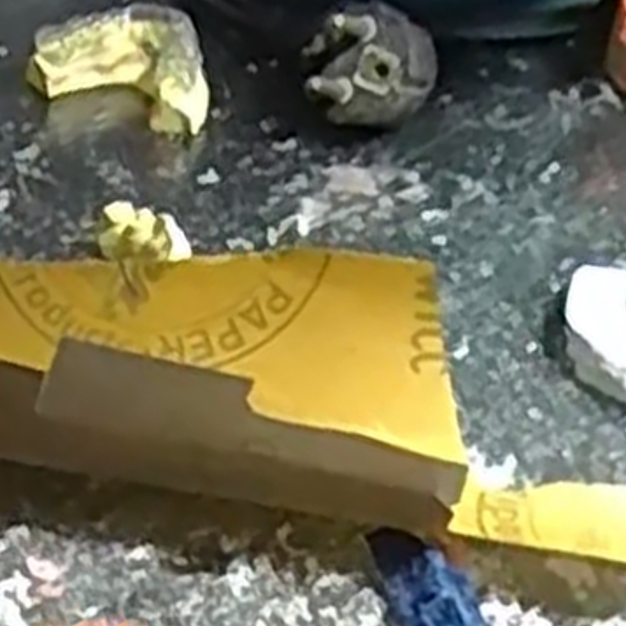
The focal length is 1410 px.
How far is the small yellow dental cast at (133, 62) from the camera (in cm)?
45.0
